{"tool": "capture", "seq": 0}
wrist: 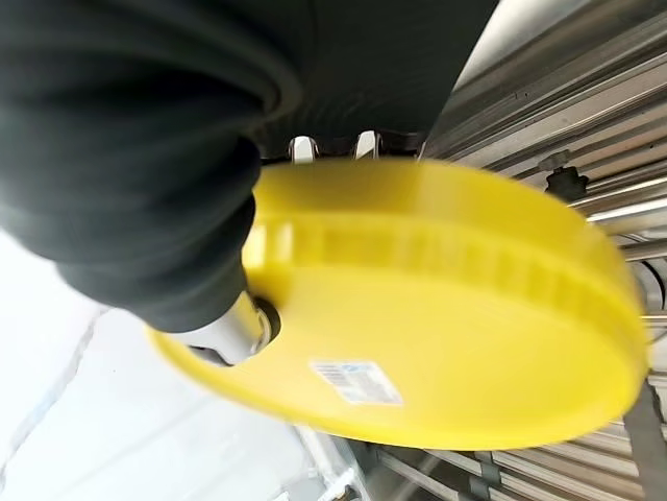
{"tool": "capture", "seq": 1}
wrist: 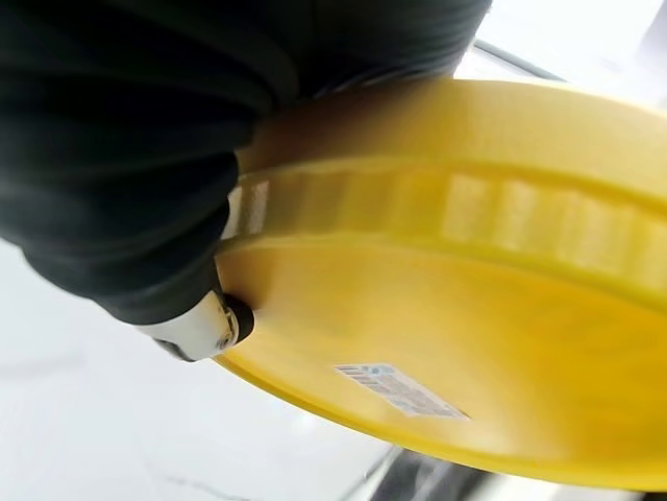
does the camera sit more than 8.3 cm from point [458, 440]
yes

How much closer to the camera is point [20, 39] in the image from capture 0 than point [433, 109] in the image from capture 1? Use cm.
3.2

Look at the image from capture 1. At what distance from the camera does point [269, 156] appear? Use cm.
7.4

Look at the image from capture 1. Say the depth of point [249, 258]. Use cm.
9.2

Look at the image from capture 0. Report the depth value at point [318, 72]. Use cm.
6.6

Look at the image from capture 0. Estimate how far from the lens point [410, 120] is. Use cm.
8.1

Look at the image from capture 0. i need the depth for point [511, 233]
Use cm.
8.6

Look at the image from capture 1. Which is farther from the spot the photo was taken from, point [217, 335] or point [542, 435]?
point [542, 435]

